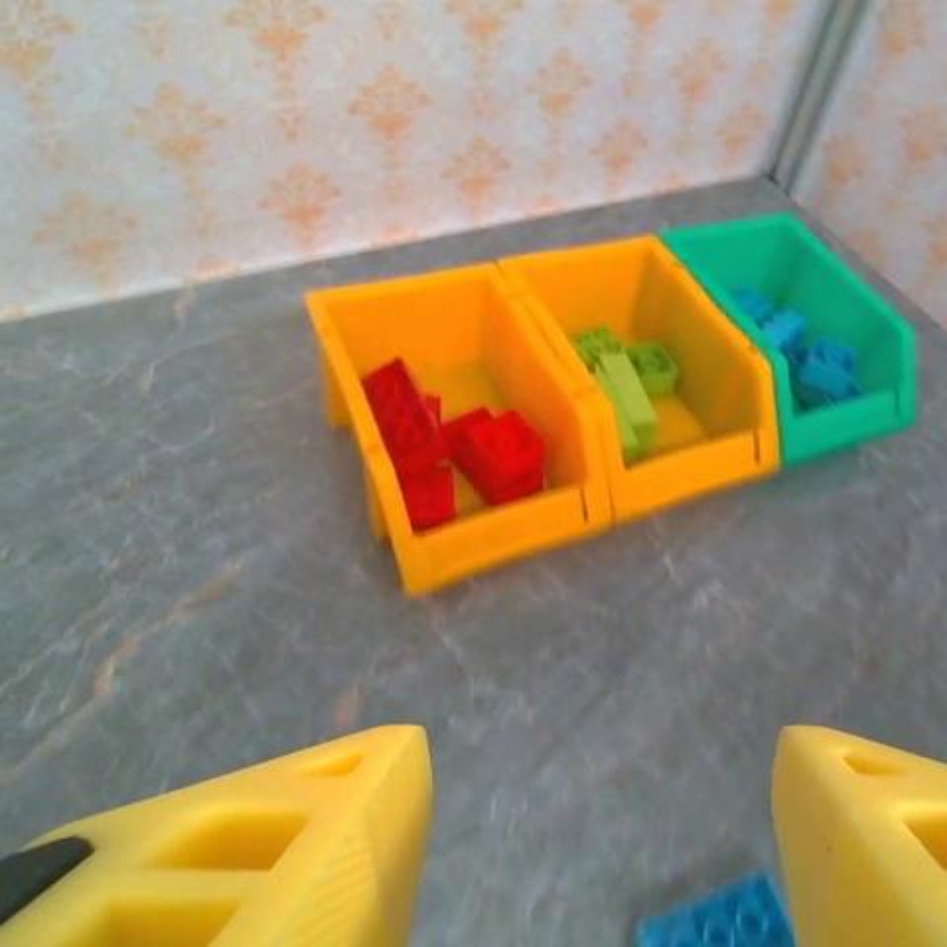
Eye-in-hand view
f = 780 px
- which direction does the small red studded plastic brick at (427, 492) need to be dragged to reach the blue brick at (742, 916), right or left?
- right
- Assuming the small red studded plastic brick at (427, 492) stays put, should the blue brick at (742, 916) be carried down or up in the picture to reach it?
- up
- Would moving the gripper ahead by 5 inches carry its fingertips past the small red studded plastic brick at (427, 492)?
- no
